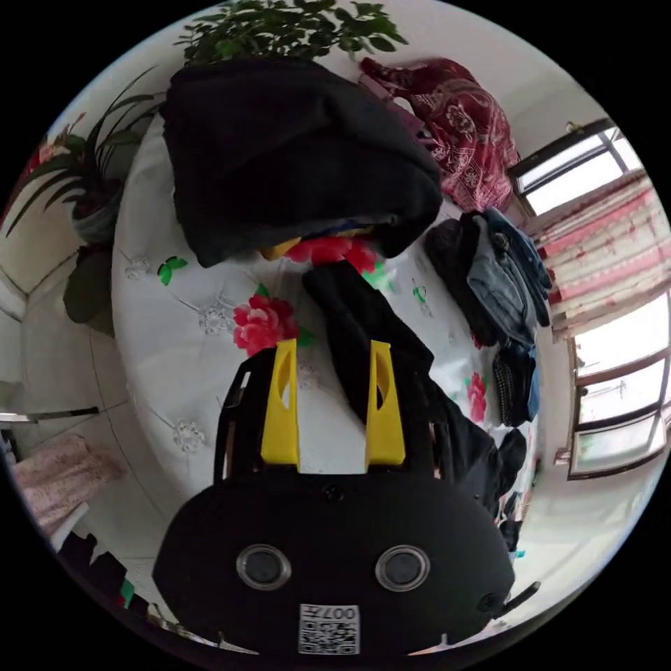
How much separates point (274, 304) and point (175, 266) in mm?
216

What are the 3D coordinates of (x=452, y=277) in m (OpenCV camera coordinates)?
(0.383, -0.216, 0.577)

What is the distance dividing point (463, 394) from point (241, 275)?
0.740 meters

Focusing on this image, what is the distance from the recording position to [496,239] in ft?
1.520

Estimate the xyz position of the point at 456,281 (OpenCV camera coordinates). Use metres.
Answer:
(0.397, -0.205, 0.578)

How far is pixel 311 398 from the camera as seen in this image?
13.63 inches

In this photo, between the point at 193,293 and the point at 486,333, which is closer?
the point at 193,293

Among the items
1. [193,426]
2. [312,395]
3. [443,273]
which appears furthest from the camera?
[443,273]

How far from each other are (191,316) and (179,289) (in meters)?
0.061

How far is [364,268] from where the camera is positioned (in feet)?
1.556

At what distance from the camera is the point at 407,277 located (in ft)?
1.798

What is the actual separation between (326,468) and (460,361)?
0.562 meters

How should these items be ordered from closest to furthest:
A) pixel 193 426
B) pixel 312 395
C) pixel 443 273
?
pixel 193 426 → pixel 312 395 → pixel 443 273

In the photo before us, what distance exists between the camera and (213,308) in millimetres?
305

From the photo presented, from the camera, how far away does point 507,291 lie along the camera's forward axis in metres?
0.478

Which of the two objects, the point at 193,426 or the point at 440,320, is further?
the point at 440,320

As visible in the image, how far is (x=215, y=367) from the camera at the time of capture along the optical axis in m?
0.287

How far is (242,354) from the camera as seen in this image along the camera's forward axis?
0.311 m

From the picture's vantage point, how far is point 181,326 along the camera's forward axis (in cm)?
27.1

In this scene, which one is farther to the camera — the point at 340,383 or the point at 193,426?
the point at 340,383

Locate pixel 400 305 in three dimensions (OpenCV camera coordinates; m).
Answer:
(0.167, -0.099, 0.506)

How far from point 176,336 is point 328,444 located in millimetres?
331

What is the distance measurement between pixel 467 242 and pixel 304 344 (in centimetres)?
67.5
